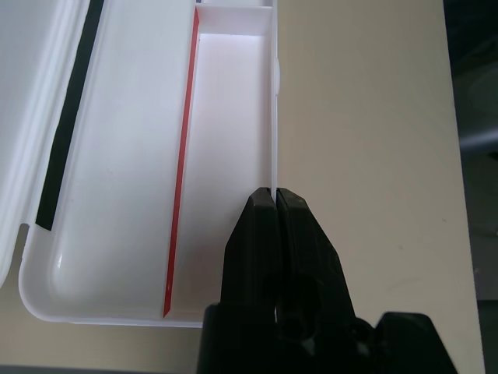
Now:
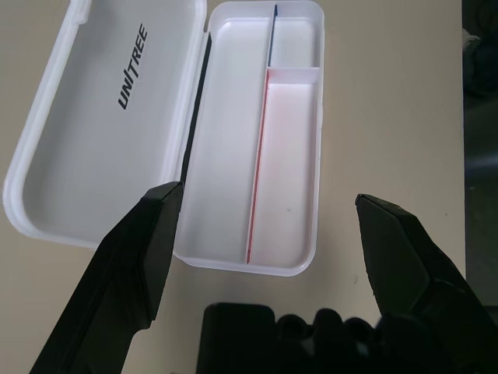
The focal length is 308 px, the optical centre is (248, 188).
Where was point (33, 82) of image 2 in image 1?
out of view
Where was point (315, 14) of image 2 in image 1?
out of view
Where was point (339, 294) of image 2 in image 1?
hidden
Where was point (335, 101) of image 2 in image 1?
[296, 59]
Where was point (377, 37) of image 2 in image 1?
out of view
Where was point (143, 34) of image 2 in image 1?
out of view
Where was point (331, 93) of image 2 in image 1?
[290, 47]
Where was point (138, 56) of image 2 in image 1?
out of view
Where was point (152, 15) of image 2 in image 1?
out of view
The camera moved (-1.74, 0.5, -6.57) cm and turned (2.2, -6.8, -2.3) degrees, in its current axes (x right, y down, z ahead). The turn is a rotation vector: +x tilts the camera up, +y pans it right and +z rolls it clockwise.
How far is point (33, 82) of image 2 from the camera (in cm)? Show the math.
In image 1: out of view, so can't triangulate
Depth by eye ≈ 24.9 cm
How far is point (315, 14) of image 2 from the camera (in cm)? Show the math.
In image 1: out of view, so can't triangulate
Depth by eye ≈ 22.8 cm
